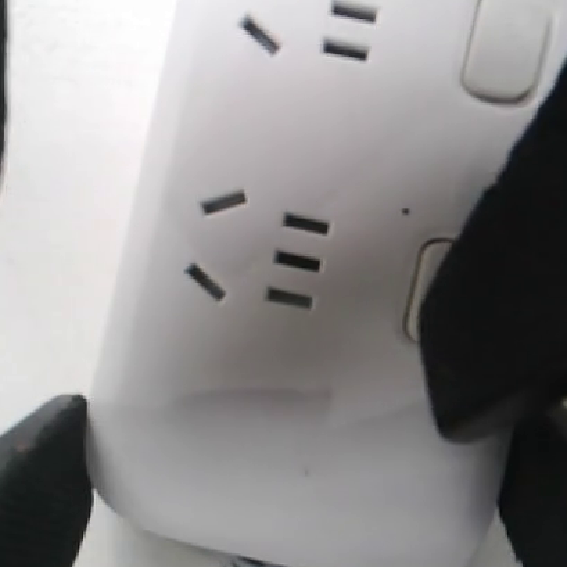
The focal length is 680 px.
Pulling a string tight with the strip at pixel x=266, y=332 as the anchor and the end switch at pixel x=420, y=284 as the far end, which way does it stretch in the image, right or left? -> right
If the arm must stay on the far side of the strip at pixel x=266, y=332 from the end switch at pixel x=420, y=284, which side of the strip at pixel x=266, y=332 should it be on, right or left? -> left
